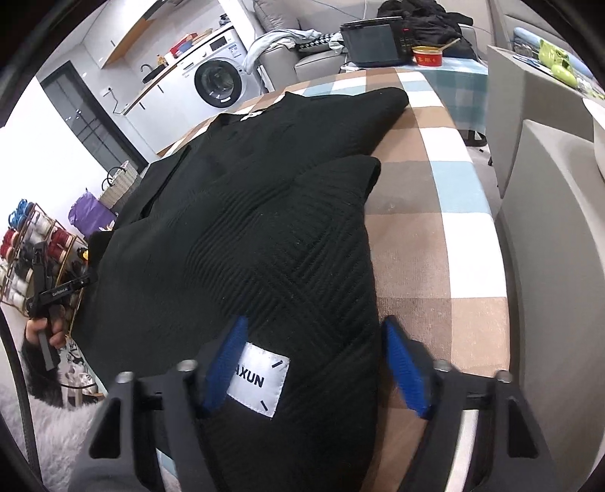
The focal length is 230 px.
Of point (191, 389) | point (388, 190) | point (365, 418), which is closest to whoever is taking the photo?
point (191, 389)

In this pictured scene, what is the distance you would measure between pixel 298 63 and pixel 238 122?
4.134 feet

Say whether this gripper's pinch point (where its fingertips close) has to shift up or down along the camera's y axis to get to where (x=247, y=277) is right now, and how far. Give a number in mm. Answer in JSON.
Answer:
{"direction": "up", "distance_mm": 26}

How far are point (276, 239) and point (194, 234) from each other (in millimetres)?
93

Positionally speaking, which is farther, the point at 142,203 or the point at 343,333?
the point at 142,203

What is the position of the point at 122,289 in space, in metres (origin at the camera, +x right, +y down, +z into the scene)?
(-0.244, 0.036, 0.223)

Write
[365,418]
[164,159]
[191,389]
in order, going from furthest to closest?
[164,159], [365,418], [191,389]

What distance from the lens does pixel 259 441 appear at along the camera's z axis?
10.2 centimetres

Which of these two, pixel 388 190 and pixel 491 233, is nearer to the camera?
pixel 491 233

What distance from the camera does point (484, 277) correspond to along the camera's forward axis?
4.56 inches

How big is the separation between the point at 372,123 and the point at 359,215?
0.467ft

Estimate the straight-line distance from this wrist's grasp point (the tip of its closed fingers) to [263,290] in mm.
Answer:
38

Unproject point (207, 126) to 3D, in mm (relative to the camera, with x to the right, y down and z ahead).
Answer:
(-283, -360, 502)

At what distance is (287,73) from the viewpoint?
1161mm

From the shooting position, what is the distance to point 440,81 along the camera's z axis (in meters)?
0.543

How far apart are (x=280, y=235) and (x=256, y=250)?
0.064 ft

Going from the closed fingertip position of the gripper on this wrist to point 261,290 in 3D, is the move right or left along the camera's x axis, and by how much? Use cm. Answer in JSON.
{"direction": "left", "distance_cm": 3.2}

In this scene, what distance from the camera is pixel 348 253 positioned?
12.7 cm

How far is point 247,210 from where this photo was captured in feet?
0.580

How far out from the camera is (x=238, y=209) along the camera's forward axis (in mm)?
182

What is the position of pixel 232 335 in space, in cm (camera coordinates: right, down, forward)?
(-3.6, 3.4, 9.8)

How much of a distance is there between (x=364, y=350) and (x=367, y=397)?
2.6cm

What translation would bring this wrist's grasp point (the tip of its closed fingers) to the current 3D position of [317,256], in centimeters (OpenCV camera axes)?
(0.2, -3.9, 0.4)

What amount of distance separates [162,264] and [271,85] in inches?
66.36

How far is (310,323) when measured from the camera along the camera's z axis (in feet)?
0.402

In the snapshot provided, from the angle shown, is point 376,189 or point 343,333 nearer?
point 343,333

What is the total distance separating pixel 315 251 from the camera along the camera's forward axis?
0.443 ft
